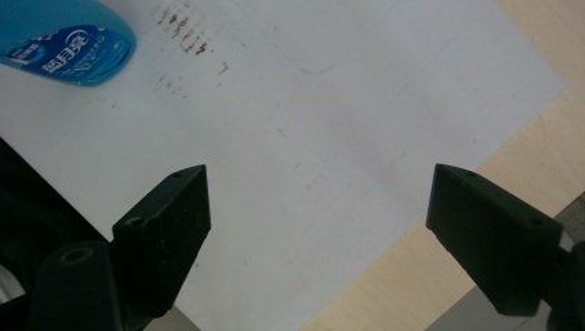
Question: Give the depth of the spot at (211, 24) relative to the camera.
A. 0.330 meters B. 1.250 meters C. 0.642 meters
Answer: A.

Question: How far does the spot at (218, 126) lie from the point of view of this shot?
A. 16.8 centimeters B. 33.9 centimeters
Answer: B.

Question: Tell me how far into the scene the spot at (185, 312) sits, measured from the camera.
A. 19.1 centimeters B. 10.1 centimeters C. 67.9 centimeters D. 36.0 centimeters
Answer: D.

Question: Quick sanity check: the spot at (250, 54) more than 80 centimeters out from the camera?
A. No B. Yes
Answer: A.

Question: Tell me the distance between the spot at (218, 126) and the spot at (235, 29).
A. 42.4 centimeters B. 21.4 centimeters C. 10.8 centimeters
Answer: C.

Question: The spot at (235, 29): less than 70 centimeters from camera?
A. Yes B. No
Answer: A.

